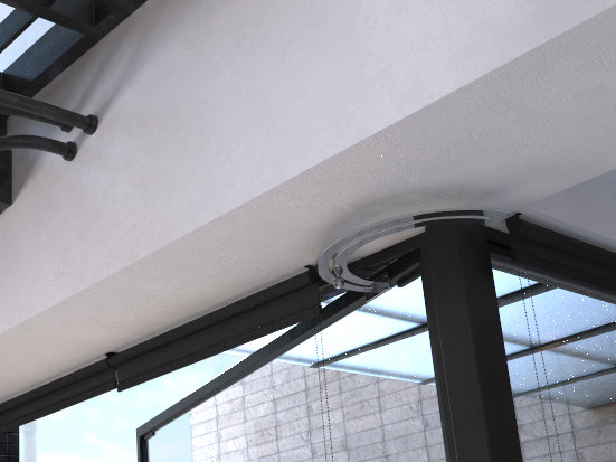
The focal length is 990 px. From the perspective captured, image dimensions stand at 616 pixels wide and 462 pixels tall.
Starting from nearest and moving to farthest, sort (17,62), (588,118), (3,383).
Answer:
(588,118)
(17,62)
(3,383)

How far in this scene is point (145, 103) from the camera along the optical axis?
2731mm

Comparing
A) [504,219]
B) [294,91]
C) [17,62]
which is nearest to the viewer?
[294,91]

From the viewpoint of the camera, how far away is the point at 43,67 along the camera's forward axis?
3109 mm

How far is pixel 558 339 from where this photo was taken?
9.07 feet

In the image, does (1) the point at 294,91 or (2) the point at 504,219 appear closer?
(1) the point at 294,91

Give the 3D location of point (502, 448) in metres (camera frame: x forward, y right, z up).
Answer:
(2.34, 0.46, -0.51)

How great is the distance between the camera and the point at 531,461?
2.48m

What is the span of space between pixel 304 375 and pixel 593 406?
2.98 ft

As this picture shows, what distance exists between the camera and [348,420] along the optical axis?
293 cm

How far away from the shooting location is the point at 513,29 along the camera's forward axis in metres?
1.87

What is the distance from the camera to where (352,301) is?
294cm

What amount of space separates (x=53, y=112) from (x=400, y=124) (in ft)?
3.91

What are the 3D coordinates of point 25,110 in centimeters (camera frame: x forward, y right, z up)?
(277, -79, 34)

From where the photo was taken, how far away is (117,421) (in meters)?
42.2

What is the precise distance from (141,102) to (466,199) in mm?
939

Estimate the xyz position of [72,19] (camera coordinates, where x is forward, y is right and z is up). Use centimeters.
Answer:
(287, -68, 61)

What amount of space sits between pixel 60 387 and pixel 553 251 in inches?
74.8

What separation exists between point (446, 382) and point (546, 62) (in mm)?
885

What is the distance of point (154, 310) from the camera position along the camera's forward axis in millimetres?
3020

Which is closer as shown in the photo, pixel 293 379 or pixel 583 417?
pixel 583 417

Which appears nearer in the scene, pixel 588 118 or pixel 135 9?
pixel 588 118

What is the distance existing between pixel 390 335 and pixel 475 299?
1.23 ft
